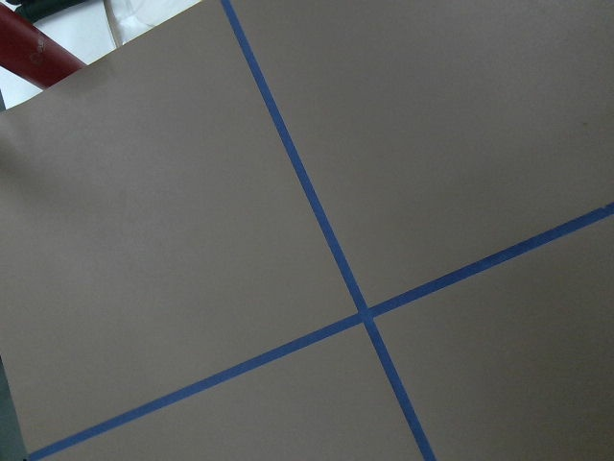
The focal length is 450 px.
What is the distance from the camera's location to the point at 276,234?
0.457 m

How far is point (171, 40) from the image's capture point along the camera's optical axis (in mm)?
514

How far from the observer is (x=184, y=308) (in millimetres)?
467

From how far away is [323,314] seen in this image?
437 mm

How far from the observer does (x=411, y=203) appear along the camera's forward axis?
0.434 meters

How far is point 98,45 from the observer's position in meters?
0.651

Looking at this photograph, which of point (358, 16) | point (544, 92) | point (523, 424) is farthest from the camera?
point (358, 16)

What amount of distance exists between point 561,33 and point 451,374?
13.40 inches

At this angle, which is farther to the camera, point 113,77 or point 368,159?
point 113,77

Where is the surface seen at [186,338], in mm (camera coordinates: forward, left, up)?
(463, 125, -109)

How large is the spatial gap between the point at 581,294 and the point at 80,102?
57.0cm

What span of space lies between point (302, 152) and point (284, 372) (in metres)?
0.222

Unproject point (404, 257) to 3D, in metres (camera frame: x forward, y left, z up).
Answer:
(0.429, -0.093, -0.024)

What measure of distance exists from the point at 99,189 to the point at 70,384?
216mm

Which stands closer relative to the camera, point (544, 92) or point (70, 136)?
point (544, 92)

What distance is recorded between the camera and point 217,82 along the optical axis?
1.623 ft

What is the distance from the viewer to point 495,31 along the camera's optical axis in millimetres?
440

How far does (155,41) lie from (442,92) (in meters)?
0.330

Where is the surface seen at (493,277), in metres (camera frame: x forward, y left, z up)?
(0.410, -0.171, -0.040)

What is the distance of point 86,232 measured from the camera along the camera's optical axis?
50.3 cm

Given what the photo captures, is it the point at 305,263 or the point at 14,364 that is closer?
the point at 305,263

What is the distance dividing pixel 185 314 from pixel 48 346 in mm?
168

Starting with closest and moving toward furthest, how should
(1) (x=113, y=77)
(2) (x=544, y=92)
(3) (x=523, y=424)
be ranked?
1. (3) (x=523, y=424)
2. (2) (x=544, y=92)
3. (1) (x=113, y=77)
